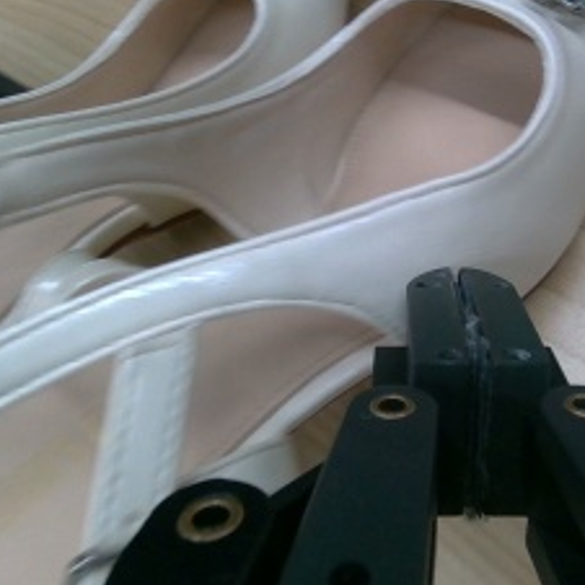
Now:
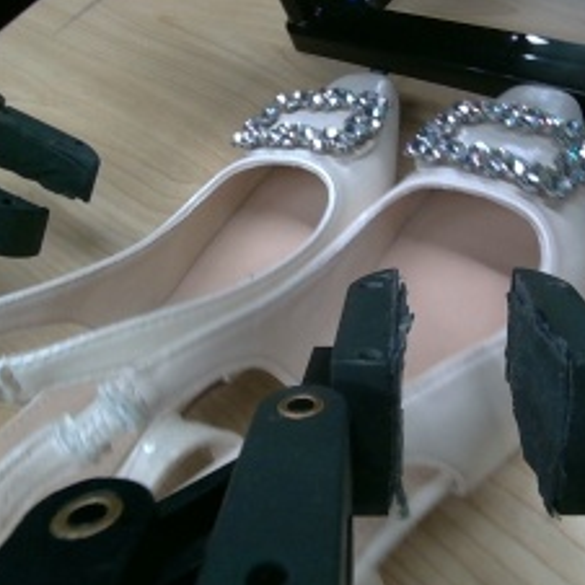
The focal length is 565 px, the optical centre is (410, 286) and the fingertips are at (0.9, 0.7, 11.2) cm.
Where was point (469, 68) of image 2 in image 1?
out of view
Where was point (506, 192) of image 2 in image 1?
[510, 2]
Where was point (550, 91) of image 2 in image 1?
out of view
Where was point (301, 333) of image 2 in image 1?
[247, 168]
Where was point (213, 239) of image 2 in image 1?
[154, 84]
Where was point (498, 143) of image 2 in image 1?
out of view
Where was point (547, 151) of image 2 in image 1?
out of view
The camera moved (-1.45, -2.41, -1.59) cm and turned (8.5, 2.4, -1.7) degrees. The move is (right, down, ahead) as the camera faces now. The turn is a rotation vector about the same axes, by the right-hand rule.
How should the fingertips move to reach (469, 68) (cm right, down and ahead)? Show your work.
Match in image 1: out of view, so can't triangulate
Depth ≈ 24.5 cm
Right of the camera = (x - centre x) × depth / focal length = (469 - 410) × 24.5 / 565 = 2.6 cm
Down from the camera = (y - centre y) × depth / focal length = (68 - 286) × 24.5 / 565 = -9.5 cm
From the fingertips = (right, down, depth) - fingertips = (2.6, -9.5, 24.5) - (0.9, 0.7, 11.2) = (1.7, -10.2, 13.3) cm
Between the fingers? no
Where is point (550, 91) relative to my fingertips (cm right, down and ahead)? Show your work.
Match in image 1: out of view, so can't triangulate
Depth ≈ 21.9 cm
Right of the camera = (x - centre x) × depth / focal length = (550 - 410) × 21.9 / 565 = 5.4 cm
Down from the camera = (y - centre y) × depth / focal length = (91 - 286) × 21.9 / 565 = -7.6 cm
From the fingertips = (right, down, depth) - fingertips = (5.4, -7.6, 21.9) - (0.9, 0.7, 11.2) = (4.5, -8.3, 10.7) cm
Between the fingers? no
